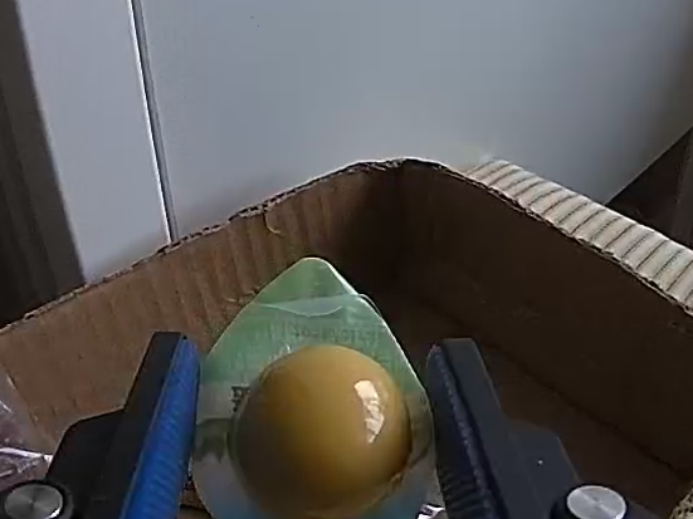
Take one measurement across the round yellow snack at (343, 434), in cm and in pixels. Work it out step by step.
Real size ~ 2.4 cm
Endpoints: (232, 434), (410, 434)
Size in pixels = 410 - 232 = 178 px
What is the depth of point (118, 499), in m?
0.072
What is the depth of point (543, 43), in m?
0.409
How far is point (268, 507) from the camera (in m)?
0.095
